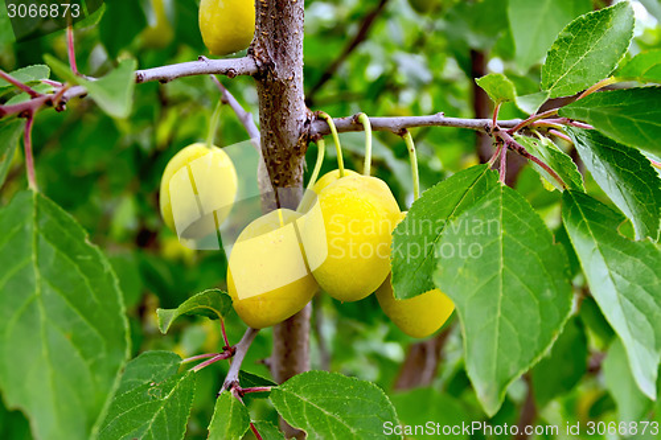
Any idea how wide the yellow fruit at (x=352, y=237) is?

22mm

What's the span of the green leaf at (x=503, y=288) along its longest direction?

51mm

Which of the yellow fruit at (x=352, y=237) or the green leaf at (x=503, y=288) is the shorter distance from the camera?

The green leaf

